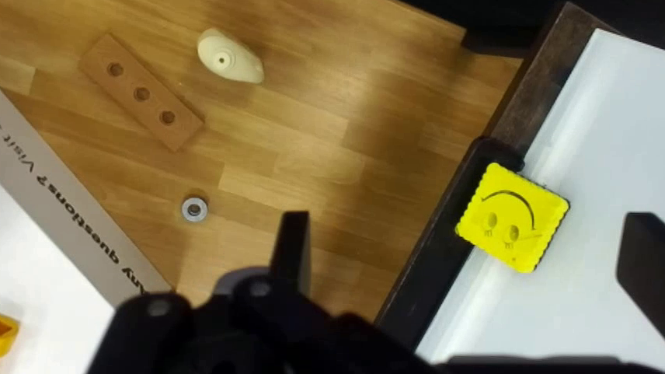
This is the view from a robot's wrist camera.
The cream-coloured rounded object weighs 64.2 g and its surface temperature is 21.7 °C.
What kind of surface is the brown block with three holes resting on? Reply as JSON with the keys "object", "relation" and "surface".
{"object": "brown block with three holes", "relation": "on", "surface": "wood-grain surface"}
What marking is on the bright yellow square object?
A smiley face
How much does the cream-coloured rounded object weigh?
The cream-coloured rounded object weighs 64.2 g.
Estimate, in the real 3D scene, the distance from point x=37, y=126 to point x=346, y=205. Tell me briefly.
They're about 29.4 centimetres apart.
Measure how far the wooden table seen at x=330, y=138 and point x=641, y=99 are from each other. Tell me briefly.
Close to 29.7 centimetres.
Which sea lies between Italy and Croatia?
The Adriatic Sea lies between Italy and Croatia.
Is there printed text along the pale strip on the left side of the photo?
Yes, there is printed text.
